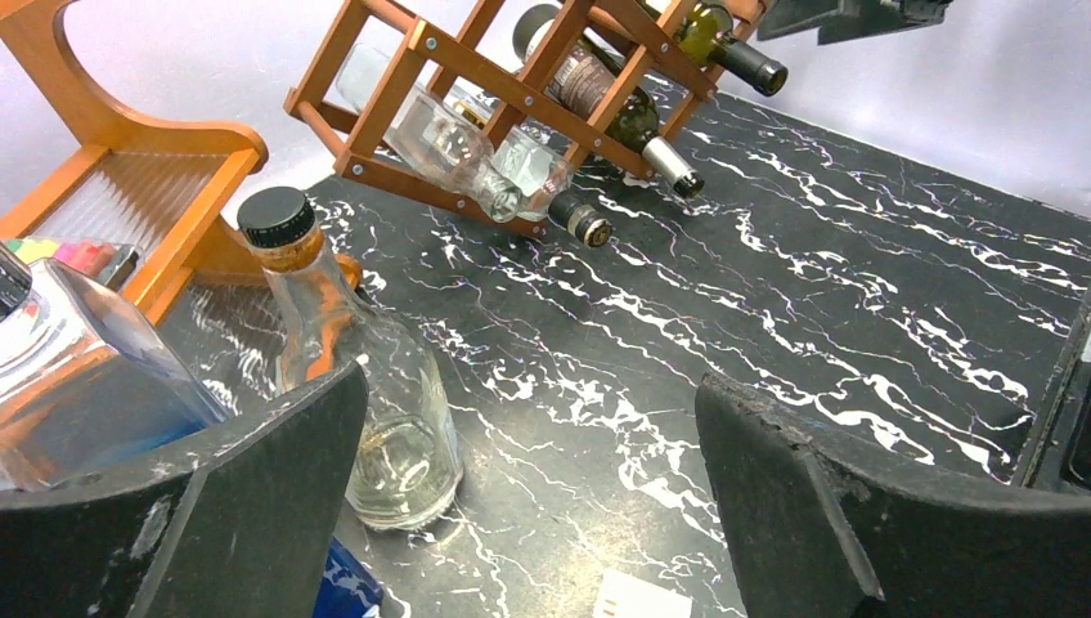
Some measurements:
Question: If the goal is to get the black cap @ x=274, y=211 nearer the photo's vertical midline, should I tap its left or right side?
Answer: left

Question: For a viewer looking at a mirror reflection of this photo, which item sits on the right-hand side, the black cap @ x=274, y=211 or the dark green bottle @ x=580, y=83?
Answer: the black cap

